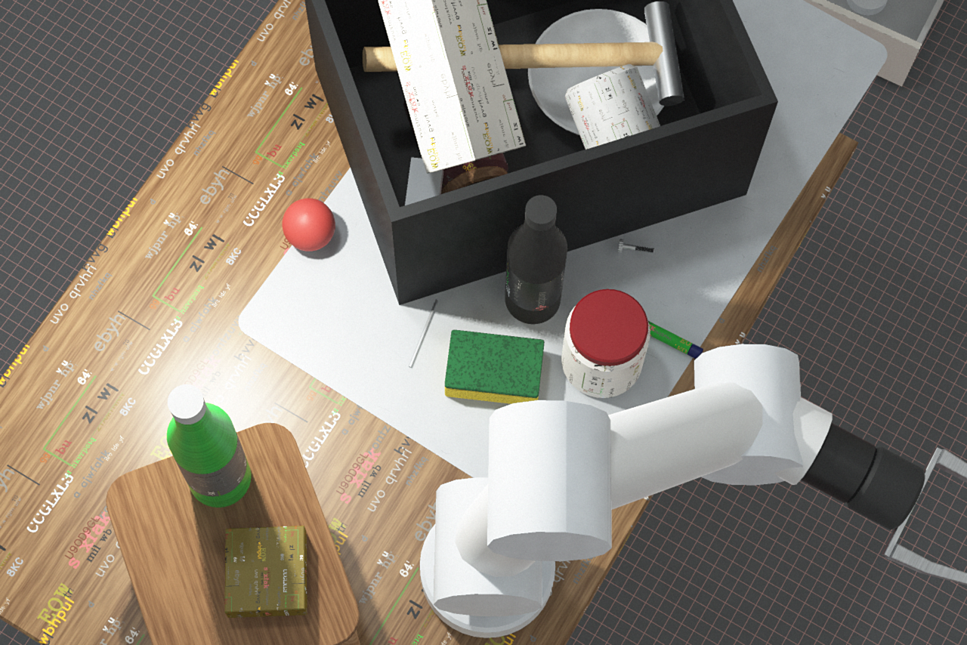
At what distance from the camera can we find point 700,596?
8.637 feet

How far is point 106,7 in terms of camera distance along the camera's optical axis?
9.720ft

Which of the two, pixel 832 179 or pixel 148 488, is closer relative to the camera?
pixel 148 488

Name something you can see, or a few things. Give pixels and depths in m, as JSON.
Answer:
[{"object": "bottle", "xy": [536, 263], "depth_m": 1.822}, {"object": "sponge", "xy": [493, 367], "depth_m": 1.910}]

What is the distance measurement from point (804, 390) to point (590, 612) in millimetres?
466

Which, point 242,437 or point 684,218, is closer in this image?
point 242,437

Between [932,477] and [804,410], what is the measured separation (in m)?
1.000

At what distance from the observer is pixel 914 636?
2615 millimetres

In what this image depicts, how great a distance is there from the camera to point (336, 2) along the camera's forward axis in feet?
6.334

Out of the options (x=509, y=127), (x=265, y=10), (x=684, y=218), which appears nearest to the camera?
(x=509, y=127)

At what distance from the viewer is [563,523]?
1.489 m

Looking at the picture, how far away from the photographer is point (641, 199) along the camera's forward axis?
6.321 feet

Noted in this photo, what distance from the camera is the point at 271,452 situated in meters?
1.773

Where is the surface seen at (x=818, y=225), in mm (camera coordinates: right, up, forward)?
(516, 149, 2839)

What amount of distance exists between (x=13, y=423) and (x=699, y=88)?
81.7cm

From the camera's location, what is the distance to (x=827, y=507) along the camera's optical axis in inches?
105.54

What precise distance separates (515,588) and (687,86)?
650 mm

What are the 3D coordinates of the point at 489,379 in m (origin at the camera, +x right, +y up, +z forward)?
(0.007, -0.059, 1.905)
